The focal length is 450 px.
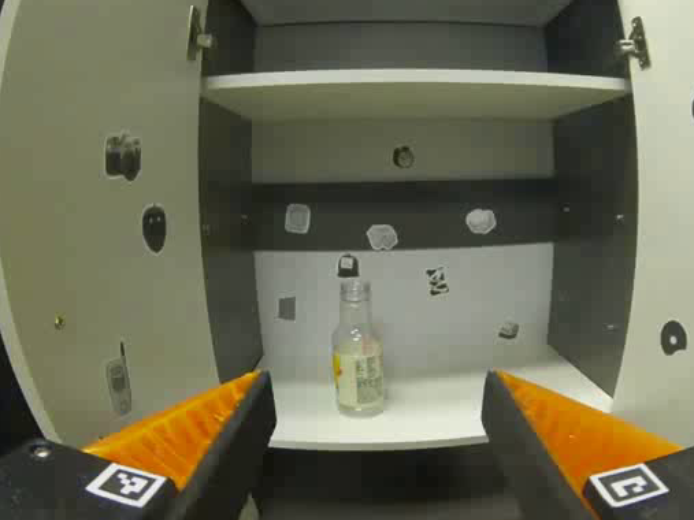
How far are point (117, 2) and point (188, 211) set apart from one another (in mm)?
216

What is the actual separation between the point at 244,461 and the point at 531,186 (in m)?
0.644

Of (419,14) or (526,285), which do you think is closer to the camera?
(419,14)

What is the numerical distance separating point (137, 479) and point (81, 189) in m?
0.206

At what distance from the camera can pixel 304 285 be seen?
2.286ft

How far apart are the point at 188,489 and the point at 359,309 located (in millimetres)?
418

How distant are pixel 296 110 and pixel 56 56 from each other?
15.56 inches

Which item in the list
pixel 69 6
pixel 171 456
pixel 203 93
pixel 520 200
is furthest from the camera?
pixel 520 200

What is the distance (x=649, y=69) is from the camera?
0.314m

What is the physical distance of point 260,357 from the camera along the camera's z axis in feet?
2.321

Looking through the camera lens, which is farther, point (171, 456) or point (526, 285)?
point (526, 285)

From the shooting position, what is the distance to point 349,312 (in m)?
0.503

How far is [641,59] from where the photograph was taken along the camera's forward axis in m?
0.323

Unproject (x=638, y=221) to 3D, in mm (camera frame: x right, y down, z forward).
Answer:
(314, -35, 397)

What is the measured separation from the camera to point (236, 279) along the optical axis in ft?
1.928

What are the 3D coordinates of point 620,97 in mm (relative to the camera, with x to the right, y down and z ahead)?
(316, -200, 399)

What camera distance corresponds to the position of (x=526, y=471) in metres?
0.102

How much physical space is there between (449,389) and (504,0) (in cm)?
62.2

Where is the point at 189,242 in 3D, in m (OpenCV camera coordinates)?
(-0.146, -0.014, 0.388)

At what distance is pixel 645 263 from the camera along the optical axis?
14.81 inches

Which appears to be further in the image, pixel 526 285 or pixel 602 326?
pixel 526 285

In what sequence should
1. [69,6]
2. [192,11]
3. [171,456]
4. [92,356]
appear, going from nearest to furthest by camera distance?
1. [171,456]
2. [69,6]
3. [92,356]
4. [192,11]

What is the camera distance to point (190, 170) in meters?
0.382
